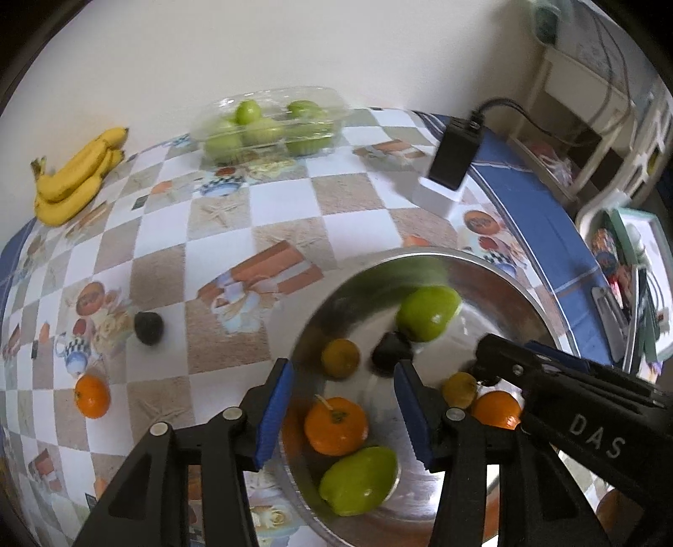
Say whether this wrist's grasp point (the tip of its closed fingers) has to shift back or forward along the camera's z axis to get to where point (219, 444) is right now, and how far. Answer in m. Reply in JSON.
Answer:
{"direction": "back", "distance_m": 0.071}

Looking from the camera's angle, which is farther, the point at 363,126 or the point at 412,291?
the point at 363,126

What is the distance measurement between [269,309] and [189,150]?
290 millimetres

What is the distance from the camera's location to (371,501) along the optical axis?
4.23 inches

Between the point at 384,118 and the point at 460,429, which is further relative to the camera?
the point at 384,118

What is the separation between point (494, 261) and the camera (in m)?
0.229

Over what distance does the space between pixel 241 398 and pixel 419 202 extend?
243 mm

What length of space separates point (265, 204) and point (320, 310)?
13.6cm

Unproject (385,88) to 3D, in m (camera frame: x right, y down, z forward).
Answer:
(0.076, -0.354, 0.332)

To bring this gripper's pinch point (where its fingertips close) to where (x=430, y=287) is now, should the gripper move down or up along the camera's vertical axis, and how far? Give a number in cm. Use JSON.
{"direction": "up", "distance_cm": 4.1}

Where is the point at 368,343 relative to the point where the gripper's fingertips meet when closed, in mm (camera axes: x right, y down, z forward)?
(20, -1, 52)

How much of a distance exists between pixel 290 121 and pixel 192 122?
0.732ft

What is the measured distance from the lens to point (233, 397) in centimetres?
15.8

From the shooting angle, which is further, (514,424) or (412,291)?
(412,291)

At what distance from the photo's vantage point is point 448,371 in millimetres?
178

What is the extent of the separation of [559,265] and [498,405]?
0.236 metres

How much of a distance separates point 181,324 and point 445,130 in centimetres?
27.4

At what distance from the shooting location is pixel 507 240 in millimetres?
247

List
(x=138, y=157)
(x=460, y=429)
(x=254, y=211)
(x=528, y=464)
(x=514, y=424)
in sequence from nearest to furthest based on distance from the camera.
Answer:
(x=528, y=464) < (x=460, y=429) < (x=514, y=424) < (x=254, y=211) < (x=138, y=157)

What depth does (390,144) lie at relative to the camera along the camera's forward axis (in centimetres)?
30.4

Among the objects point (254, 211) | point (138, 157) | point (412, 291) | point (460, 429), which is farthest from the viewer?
point (138, 157)

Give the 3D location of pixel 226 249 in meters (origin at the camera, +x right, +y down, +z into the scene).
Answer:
(-0.100, -0.041, 0.207)

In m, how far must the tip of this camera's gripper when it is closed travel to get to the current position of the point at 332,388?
0.044

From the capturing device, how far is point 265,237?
21.6cm

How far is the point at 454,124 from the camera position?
0.591ft

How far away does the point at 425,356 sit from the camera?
0.182 metres

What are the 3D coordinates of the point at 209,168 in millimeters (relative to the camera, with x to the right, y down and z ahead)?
(-161, -157, 258)
